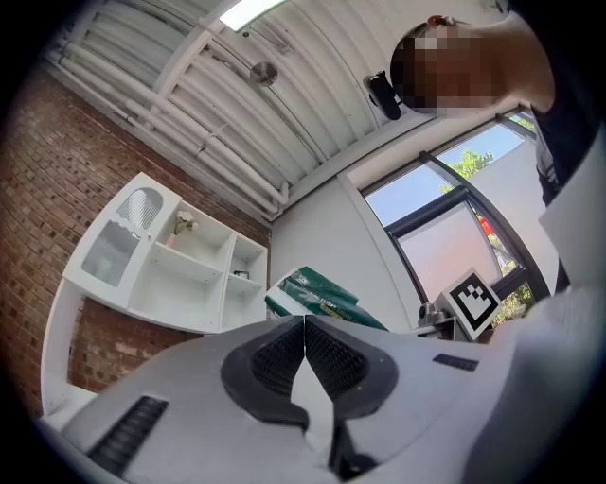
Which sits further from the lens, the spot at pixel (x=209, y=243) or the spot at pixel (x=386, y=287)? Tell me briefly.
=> The spot at pixel (x=209, y=243), by depth.
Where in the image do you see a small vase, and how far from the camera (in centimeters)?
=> (x=170, y=240), 65.1cm
